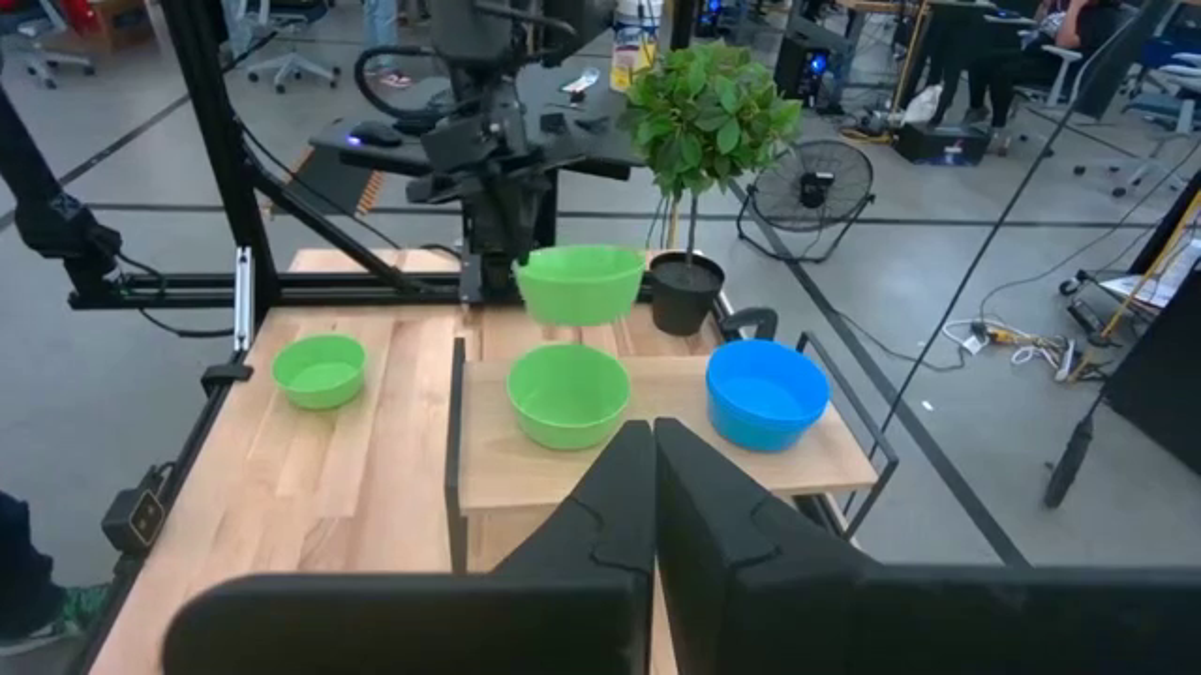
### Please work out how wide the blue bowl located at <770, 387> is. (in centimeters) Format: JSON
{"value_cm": 11.4}

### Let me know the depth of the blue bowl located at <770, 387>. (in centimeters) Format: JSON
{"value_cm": 62.8}

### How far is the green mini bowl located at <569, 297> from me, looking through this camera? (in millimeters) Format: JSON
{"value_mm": 534}

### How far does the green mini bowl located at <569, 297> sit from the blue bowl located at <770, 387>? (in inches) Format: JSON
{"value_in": 9.4}

